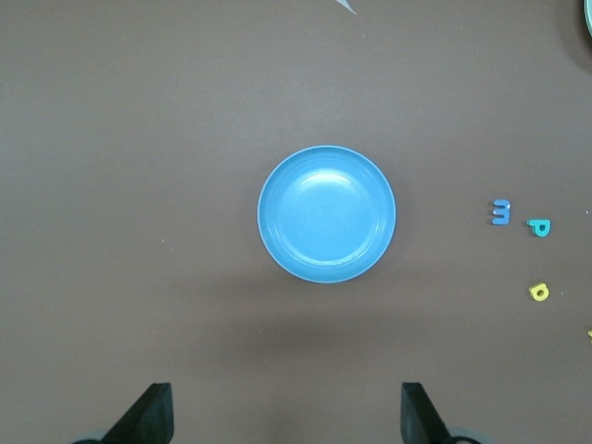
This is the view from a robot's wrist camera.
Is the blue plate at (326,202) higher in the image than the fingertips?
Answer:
Yes.
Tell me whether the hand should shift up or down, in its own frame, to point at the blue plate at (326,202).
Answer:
To aim directly at the blue plate at (326,202), the end effector must shift, in its own frame, up.
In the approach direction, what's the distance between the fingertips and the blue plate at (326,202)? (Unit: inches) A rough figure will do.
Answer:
For the fingertips to be even with the blue plate at (326,202), the arm must advance 16 in.
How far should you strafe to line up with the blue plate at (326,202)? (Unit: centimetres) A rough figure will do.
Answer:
The lateral shift required before the jaws line up with the blue plate at (326,202) is 3 cm right.
